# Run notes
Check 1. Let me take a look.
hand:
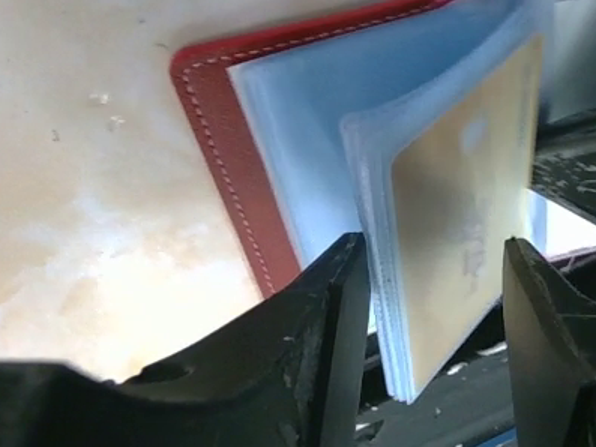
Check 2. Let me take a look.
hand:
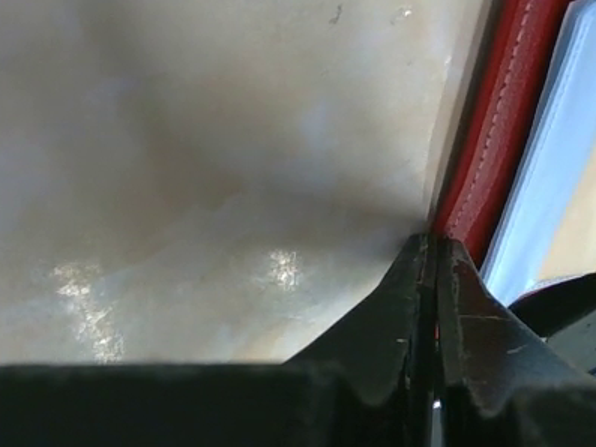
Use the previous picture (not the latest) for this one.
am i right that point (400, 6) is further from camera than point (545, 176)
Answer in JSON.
{"result": false}
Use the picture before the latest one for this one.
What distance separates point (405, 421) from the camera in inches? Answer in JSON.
{"result_in": 10.1}
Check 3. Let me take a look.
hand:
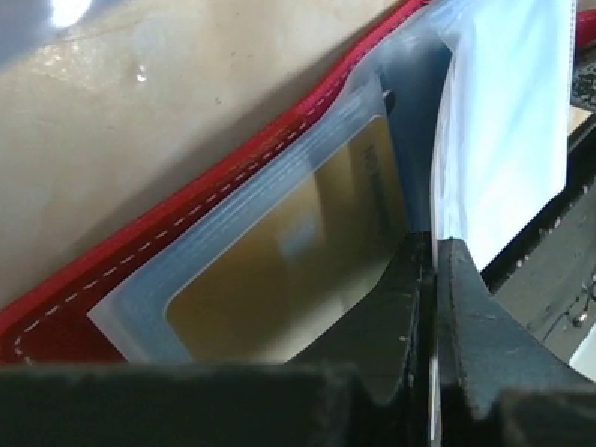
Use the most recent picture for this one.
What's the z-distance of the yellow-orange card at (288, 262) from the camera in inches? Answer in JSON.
{"result_in": 5.4}
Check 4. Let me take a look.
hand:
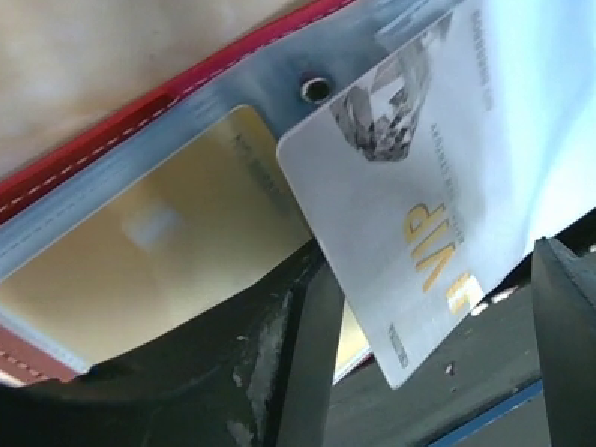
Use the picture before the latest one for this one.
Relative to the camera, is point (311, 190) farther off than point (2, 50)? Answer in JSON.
{"result": true}
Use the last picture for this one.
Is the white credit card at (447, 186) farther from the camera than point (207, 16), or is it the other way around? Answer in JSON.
{"result": "white credit card at (447, 186)"}
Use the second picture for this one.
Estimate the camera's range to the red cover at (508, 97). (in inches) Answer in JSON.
{"result_in": 4.7}
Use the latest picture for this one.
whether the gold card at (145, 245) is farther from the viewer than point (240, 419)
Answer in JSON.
{"result": true}
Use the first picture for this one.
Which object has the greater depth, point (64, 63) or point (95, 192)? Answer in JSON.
{"result": "point (95, 192)"}
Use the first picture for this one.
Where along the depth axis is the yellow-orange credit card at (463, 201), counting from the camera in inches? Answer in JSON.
{"result_in": 5.7}
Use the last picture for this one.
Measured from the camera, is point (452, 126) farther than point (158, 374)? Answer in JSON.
{"result": true}
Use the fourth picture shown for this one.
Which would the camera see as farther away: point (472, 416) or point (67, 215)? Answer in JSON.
{"result": "point (472, 416)"}
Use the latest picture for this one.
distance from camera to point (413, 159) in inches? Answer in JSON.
{"result_in": 5.2}
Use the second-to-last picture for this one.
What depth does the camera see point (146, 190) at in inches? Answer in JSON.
{"result_in": 4.3}
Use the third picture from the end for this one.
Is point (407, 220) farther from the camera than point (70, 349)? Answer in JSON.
{"result": true}
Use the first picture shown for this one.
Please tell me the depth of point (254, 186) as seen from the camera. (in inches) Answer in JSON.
{"result_in": 6.6}
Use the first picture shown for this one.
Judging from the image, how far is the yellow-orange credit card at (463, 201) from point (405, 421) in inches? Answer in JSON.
{"result_in": 5.5}
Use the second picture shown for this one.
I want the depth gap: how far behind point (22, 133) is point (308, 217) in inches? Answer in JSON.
{"result_in": 1.4}
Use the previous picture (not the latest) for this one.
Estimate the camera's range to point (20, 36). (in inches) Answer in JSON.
{"result_in": 3.4}
